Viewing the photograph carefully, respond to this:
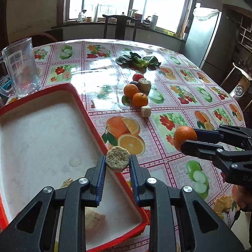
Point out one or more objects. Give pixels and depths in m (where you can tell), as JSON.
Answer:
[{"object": "clear plastic jug", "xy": [20, 67]}, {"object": "bigger beige chunk", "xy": [144, 84], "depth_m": 0.293}, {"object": "tomato", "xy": [138, 77], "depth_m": 0.309}]

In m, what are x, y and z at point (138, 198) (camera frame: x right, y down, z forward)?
(0.009, 0.048, 0.069)

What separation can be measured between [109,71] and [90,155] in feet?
0.91

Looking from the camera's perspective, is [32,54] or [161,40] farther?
[161,40]

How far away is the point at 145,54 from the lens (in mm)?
462

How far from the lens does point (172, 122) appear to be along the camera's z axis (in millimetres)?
261

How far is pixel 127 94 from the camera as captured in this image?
0.27 m

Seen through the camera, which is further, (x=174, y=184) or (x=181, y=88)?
(x=181, y=88)

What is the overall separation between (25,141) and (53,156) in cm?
7.2

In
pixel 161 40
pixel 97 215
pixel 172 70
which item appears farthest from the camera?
pixel 161 40

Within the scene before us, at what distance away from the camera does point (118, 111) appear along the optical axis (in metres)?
0.25

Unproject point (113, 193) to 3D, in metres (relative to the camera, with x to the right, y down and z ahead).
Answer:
(-0.017, 0.095, 0.148)

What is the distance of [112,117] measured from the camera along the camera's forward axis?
236 millimetres

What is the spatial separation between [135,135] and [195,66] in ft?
2.00

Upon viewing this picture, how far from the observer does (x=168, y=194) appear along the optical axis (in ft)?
0.21

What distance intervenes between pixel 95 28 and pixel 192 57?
1.36 metres

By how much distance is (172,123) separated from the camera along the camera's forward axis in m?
0.26

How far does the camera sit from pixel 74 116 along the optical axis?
8.48 inches
